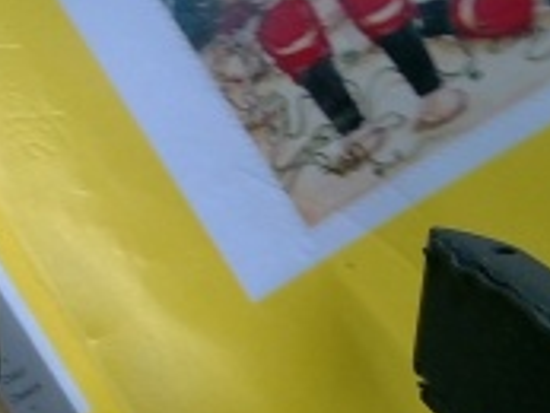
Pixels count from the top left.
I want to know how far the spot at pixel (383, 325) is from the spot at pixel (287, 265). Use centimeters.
2.1 centimeters
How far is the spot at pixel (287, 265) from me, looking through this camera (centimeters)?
13.2 centimeters
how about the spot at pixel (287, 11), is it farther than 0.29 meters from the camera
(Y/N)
N
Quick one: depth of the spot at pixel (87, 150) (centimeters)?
12.8 centimeters
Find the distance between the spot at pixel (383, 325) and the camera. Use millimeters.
133 millimeters
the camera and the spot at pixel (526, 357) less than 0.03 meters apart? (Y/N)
N
